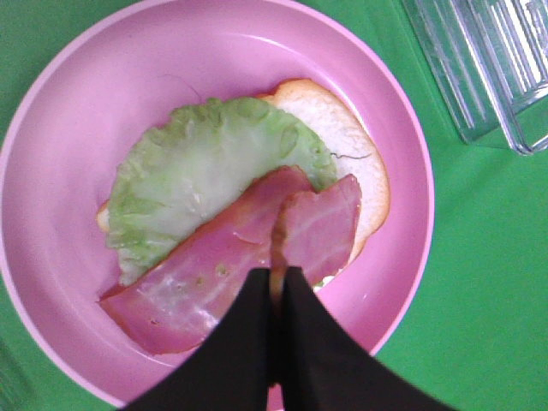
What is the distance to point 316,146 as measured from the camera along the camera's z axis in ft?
0.69

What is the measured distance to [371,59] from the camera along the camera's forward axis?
21.2cm

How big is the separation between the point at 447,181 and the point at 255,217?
0.445 ft

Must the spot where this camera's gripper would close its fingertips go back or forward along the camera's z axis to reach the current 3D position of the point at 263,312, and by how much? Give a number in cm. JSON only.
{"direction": "back", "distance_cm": 2.9}

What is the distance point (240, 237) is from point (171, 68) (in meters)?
0.09

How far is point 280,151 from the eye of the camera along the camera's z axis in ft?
0.68

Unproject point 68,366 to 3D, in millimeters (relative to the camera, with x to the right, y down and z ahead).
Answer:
(-88, 77, 184)

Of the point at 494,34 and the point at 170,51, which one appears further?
the point at 494,34

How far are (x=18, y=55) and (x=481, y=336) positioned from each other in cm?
31.2

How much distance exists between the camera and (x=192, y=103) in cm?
21.5

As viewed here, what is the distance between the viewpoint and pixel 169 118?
19.9cm

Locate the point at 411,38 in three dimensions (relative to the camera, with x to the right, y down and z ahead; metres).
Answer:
(0.083, -0.088, 0.254)

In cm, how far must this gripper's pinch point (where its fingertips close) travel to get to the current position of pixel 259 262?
8.3

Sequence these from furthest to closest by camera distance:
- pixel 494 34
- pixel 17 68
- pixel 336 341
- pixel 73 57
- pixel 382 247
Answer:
1. pixel 494 34
2. pixel 382 247
3. pixel 17 68
4. pixel 73 57
5. pixel 336 341

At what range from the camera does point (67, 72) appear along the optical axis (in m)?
0.18

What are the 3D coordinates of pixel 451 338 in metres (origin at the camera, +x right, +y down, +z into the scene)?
(0.115, 0.097, 0.273)

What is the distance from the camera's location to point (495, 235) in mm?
278

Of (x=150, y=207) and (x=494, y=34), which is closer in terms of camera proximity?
(x=150, y=207)

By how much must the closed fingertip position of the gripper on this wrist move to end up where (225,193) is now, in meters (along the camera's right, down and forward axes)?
(-0.022, -0.028, 0.081)

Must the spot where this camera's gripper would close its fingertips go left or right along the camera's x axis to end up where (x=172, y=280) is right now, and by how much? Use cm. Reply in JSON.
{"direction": "left", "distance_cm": 4.5}

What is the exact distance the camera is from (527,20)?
10.83 inches

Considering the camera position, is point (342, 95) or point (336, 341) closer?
point (336, 341)

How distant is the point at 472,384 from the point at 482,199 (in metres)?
0.12

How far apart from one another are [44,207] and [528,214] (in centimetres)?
28.8

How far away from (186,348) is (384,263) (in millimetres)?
117

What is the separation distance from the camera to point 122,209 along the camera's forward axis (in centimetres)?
19.0

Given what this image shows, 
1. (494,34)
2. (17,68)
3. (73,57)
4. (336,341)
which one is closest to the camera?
(336,341)
